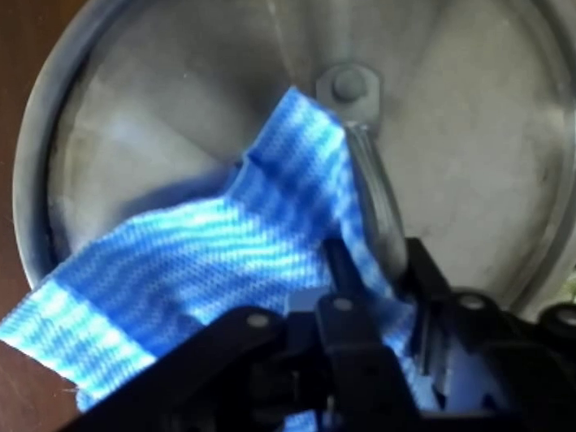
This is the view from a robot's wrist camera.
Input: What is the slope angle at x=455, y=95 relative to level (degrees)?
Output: about 13°
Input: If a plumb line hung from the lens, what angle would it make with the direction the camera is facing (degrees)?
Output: about 28°
